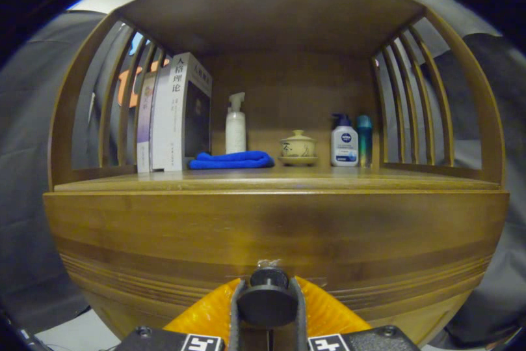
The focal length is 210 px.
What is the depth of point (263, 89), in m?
0.45
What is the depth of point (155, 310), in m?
0.15
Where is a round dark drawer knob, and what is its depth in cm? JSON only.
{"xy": [266, 302], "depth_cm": 9.8}
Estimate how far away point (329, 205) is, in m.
0.13
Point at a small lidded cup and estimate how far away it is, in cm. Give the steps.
Position in the image: (298, 148)
Opposite edges: (281, 147), (315, 147)
Size in the image = 315 - 281 = 34 px
Actual size ≈ 6.9 cm
Distance from the camera = focal length * actual size / size in the image = 210 * 6.9 / 34 = 42.6 cm
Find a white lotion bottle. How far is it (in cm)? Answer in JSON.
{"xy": [344, 141], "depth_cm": 43.0}
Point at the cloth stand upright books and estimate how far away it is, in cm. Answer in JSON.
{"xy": [180, 114], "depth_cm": 30.7}
